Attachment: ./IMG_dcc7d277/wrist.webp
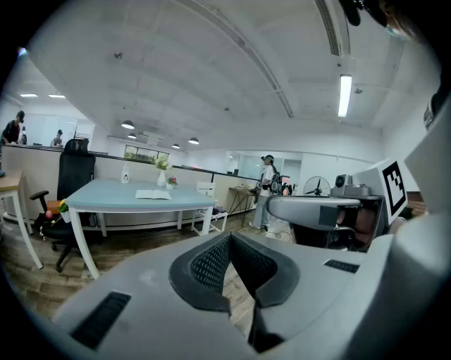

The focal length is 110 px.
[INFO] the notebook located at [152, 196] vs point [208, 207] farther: Point [208, 207]
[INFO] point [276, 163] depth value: 16.3 feet
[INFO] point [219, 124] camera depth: 16.8 feet
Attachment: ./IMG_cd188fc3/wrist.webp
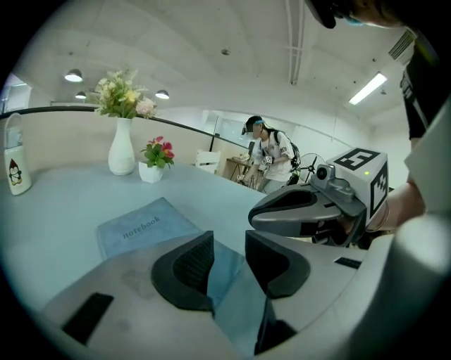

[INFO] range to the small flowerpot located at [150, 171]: 1.0 feet
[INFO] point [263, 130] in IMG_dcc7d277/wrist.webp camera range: 12.5 feet
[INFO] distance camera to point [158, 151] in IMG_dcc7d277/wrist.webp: 19.0 feet
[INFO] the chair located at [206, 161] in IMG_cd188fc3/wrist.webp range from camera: 3.1 feet
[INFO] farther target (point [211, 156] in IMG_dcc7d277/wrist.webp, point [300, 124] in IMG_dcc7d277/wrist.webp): Point [211, 156] in IMG_dcc7d277/wrist.webp
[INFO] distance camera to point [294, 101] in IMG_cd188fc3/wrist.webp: 7.9 feet
